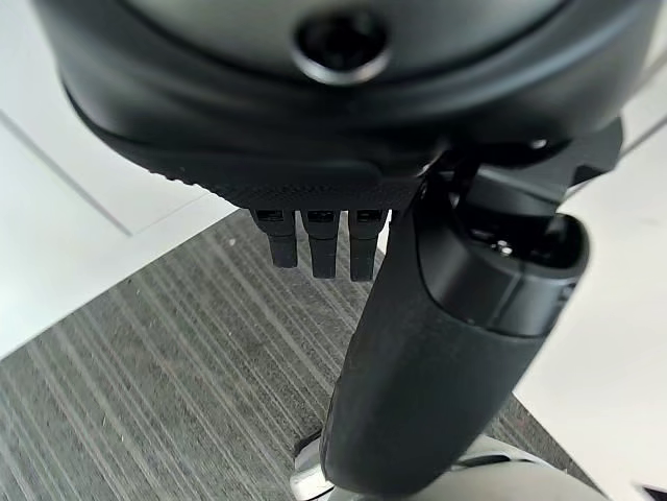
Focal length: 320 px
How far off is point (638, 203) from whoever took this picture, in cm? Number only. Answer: 23.8
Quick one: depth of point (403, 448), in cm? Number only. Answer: 7.8
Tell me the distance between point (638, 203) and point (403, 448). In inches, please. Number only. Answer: 11.0
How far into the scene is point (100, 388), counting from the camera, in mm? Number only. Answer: 521
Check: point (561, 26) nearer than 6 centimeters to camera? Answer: yes
